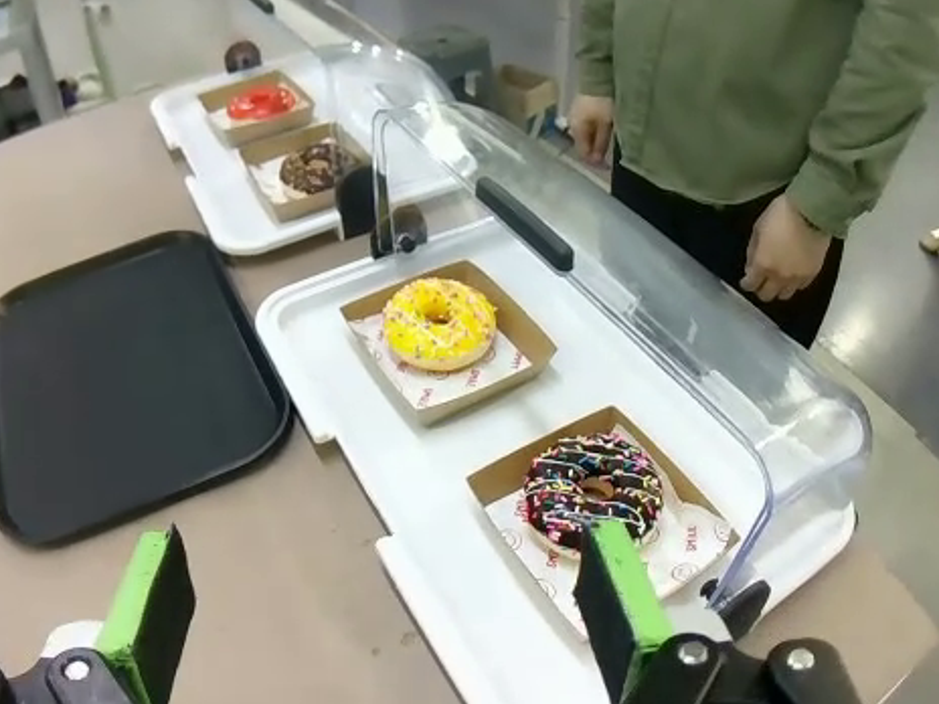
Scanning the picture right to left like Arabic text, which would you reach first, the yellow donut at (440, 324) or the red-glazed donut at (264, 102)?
the yellow donut

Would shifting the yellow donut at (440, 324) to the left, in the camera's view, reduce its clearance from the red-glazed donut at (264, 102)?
yes

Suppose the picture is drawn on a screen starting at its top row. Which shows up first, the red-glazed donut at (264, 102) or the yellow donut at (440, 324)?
the red-glazed donut

